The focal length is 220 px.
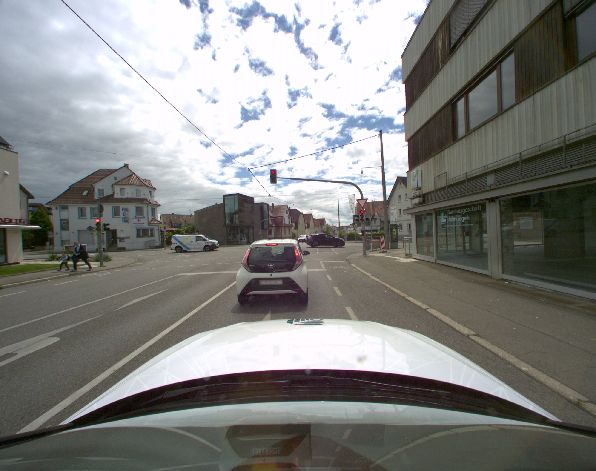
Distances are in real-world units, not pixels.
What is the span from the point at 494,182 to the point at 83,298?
12192mm

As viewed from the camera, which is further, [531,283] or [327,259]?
[327,259]

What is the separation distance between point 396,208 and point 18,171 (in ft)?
166

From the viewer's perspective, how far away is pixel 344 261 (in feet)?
43.0

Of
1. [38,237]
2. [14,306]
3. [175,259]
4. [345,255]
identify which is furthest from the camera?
[38,237]

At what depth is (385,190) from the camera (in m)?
23.1

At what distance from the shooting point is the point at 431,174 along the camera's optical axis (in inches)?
371

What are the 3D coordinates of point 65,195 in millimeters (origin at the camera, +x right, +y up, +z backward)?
(-36413, 5830, -34280)

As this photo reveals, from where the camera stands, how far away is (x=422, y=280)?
692cm

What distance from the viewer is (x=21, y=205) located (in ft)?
49.3

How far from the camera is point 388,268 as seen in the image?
9344 mm

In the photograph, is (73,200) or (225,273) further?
(73,200)

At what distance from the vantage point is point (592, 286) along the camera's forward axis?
4450 millimetres

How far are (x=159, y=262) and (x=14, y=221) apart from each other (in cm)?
879

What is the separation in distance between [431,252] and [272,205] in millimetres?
58876

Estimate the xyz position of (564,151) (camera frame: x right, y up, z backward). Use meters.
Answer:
(5.45, 1.69, -4.63)

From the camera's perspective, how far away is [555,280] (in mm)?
5210

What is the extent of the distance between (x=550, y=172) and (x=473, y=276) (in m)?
3.34

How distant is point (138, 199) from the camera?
35500 millimetres

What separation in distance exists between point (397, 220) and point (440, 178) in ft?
134

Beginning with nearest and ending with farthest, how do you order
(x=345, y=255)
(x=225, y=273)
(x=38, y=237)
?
(x=225, y=273)
(x=345, y=255)
(x=38, y=237)

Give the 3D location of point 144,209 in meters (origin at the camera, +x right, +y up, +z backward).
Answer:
(-25.38, 3.93, -36.02)
